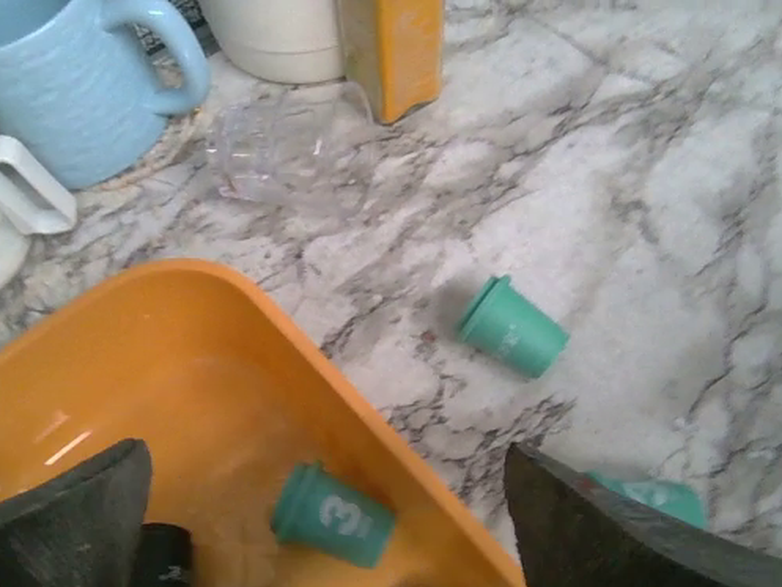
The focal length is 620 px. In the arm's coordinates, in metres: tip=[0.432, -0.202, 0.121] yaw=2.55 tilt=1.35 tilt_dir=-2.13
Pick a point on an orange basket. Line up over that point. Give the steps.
Orange basket: at (177, 354)
Where the gripper would land: (345, 534)
Offset right in the picture ≈ -0.081 m
Offset up in the picture ≈ 0.088 m
Picture right, in the arm's axes = (cos(yaw), sin(yaw)) = (cos(2.55), sin(2.55)) = (-0.830, 0.558)
Picture up, in the arm's axes = (-sin(yaw), cos(yaw)) = (-0.558, -0.830)
Move = offset right × picture right + offset up × picture up = -0.081 × (-0.830, 0.558) + 0.088 × (-0.558, -0.830) = (0.018, -0.118) m
New position = tip + move = (0.432, -0.202) + (0.018, -0.118) = (0.450, -0.320) m
Length of the move = √(0.018² + (-0.118)²) = 0.119 m
Lined up before moving (within 0.02 m)? 0.119 ≥ 0.02, so no
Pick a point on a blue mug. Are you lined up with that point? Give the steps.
Blue mug: at (57, 74)
Where the gripper would land: (345, 534)
Offset right in the picture ≈ -0.135 m
Offset up in the picture ≈ 0.215 m
Picture right, in the arm's axes = (cos(yaw), sin(yaw)) = (cos(2.55), sin(2.55)) = (-0.830, 0.558)
Picture up, in the arm's axes = (-sin(yaw), cos(yaw)) = (-0.558, -0.830)
Move = offset right × picture right + offset up × picture up = -0.135 × (-0.830, 0.558) + 0.215 × (-0.558, -0.830) = (-0.008, -0.254) m
New position = tip + move = (0.432, -0.202) + (-0.008, -0.254) = (0.424, -0.456) m
Length of the move = √((-0.008)² + (-0.254)²) = 0.254 m
Lined up (within 0.02 m)? 0.254 ≥ 0.02, so no
